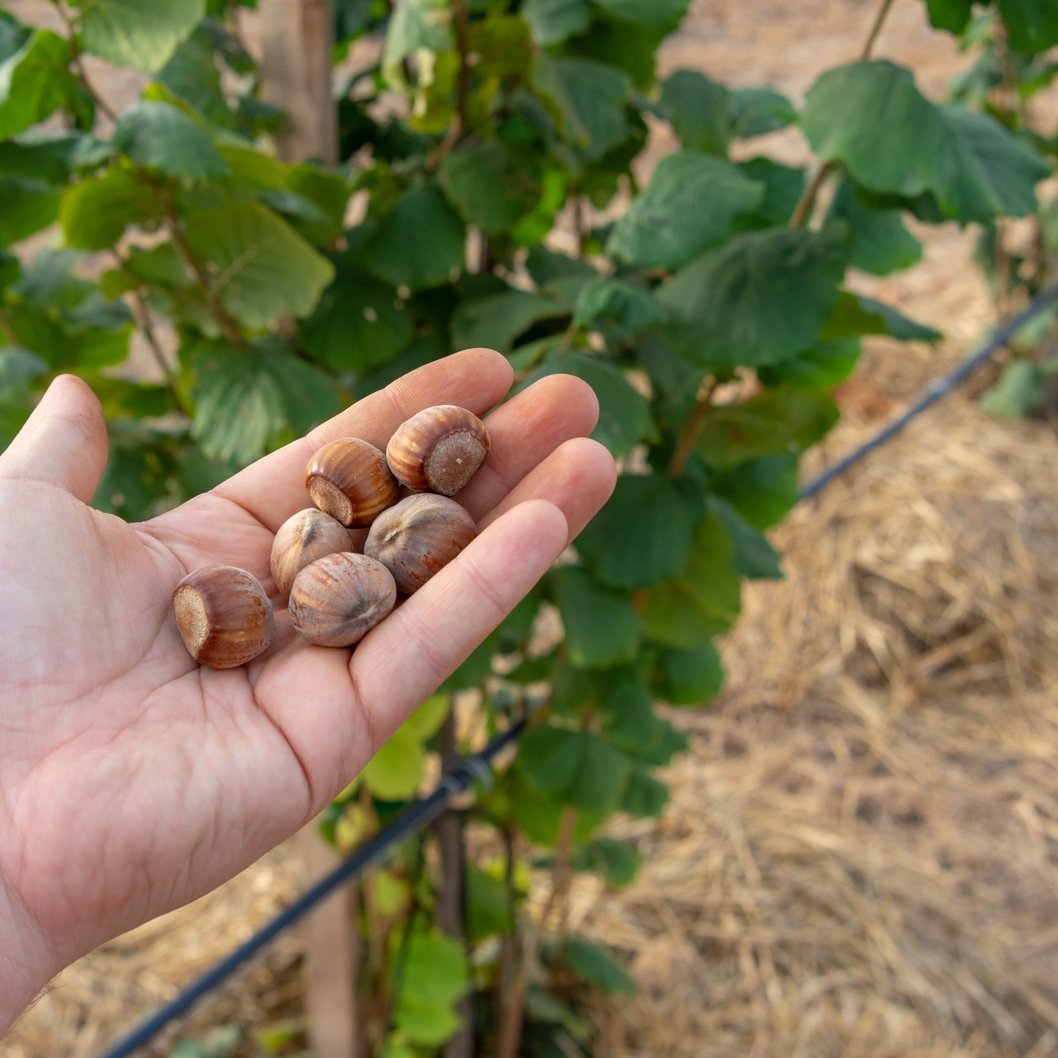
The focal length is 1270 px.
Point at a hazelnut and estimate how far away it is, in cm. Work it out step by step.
Position in the image: (419, 538)
Opposite edges: (379, 562), (466, 511)
Span in the image = √((466 − 379)² + (562 − 511)²) = 101 px
Actual span ≈ 2.1 cm
Distance from the camera = focal length × actual span / span in the image = 1270 × 2.1 / 101 = 26.4 cm
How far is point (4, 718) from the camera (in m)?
0.226
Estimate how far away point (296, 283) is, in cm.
26.2
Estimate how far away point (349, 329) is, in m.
0.287
